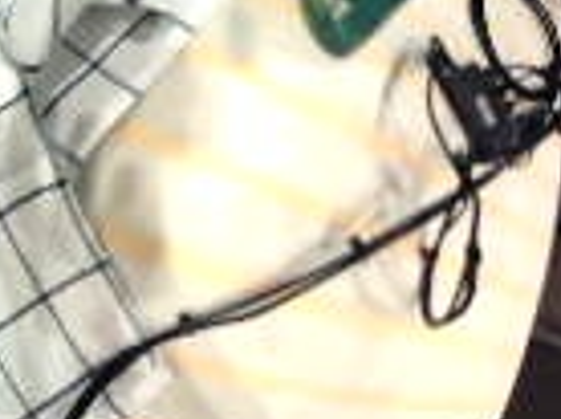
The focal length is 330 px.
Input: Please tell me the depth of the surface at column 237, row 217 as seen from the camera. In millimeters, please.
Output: Around 215 millimeters.
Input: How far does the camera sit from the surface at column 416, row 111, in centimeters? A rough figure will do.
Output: Around 24 centimeters.
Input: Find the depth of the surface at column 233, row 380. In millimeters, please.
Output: Around 214 millimeters.
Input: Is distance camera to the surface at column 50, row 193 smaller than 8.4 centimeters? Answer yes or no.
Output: No.
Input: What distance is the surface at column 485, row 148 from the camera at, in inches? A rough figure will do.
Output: Around 9 inches.
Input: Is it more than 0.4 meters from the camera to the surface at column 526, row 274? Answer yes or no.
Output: No.
